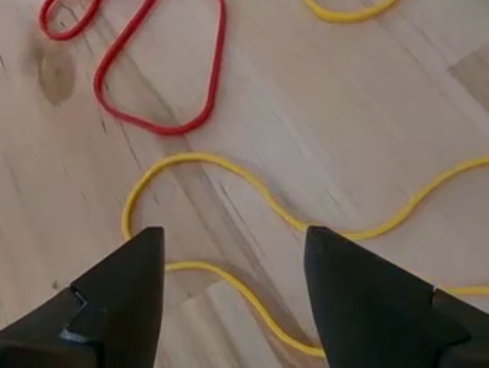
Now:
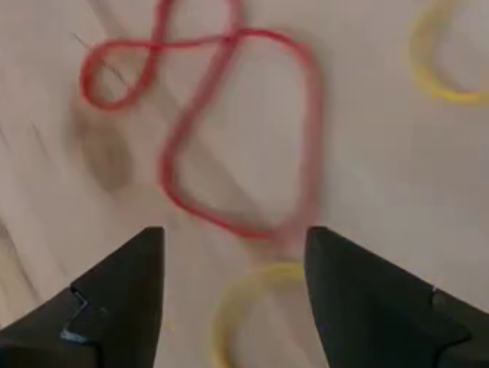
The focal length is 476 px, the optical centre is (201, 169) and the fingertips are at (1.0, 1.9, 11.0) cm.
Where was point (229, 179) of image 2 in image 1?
[150, 88]
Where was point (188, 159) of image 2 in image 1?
[119, 73]
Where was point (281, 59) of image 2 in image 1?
out of view
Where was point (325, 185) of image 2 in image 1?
[228, 89]
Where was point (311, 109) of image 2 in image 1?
[220, 30]
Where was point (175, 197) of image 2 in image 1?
[106, 104]
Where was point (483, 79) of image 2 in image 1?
[358, 4]
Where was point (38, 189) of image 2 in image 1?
out of view
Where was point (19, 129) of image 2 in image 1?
out of view
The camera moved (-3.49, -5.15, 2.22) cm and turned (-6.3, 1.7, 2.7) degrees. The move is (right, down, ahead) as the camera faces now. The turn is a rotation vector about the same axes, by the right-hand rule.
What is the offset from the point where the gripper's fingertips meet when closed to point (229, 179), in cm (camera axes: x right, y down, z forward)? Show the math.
Match in image 1: (150, 88)
Lens distortion: small
Without the rotation = (150, 88) rotated by (6.3, -1.7, -2.7) degrees = (129, 35)
Shift in y = 35 - 179 = -144 px
Pixels from centre = 35 - 169 = -134 px
Depth = (focal length * move down - pixels from centre * move ahead) / shift = (476 * (-5.15) - (-134) * 2.22) / (-144) = (-2451.4 - (-297.48)) / (-144) = -2153.92 / (-144) = 15.0 cm
Right of the camera = (x - centre x) * depth / focal length = (229 - 201) * 15.0 / 476 = 0.9 cm
Down from the camera = (y - centre y) * depth / focal length = (179 - 169) * 15.0 / 476 = 0.3 cm
From the fingertips = (right, down, depth) - fingertips = (0.9, 0.3, 15.0) - (1.0, 1.9, 11.0) = (-0.1, -1.6, 4.0) cm
Between the fingers? no
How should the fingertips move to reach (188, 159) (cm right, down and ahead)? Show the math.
Match in image 1: (119, 73)
Lens distortion: small
Without the rotation = (119, 73) rotated by (6.3, -1.7, -2.7) degrees = (96, 21)
Shift in y = 21 - 159 = -138 px
Pixels from centre = 21 - 169 = -148 px
Depth = (focal length * move down - pixels from centre * move ahead) / shift = (476 * (-5.15) - (-148) * 2.22) / (-138) = (-2451.4 - (-328.56)) / (-138) = -2122.84 / (-138) = 15.4 cm
Right of the camera = (x - centre x) * depth / focal length = (188 - 201) * 15.4 / 476 = -0.4 cm
Down from the camera = (y - centre y) * depth / focal length = (159 - 169) * 15.4 / 476 = -0.3 cm
From the fingertips = (right, down, depth) - fingertips = (-0.4, -0.3, 15.4) - (1.0, 1.9, 11.0) = (-1.4, -2.2, 4.4) cm
Between the fingers? no
